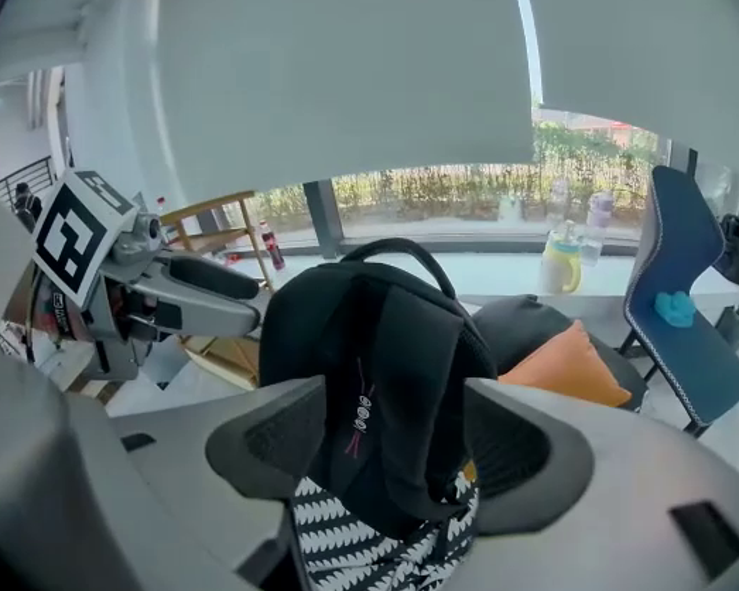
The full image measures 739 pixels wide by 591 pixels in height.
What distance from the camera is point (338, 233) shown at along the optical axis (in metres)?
1.06

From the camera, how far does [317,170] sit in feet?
2.51

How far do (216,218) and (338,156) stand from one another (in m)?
1.22

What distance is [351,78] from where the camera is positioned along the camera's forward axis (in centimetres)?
51.9

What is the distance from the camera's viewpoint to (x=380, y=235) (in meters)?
1.09

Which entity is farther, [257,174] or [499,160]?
[257,174]

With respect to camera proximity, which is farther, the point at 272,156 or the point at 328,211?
the point at 328,211

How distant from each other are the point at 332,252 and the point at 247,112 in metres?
0.78

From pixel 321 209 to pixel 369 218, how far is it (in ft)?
0.82

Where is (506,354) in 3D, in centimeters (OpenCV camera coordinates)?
(32.5, 14.8, 45.1)

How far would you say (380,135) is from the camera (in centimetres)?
62.1

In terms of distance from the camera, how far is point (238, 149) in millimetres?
796

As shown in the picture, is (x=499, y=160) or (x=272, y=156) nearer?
(x=499, y=160)

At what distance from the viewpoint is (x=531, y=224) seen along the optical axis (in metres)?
0.82

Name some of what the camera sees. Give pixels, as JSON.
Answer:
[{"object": "wide windows", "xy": [496, 200]}, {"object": "blue swivel chair", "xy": [684, 284]}]

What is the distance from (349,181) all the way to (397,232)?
358mm

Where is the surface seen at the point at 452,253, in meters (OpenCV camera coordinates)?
(0.366, -0.179, 0.878)

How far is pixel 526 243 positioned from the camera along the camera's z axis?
2.511 feet
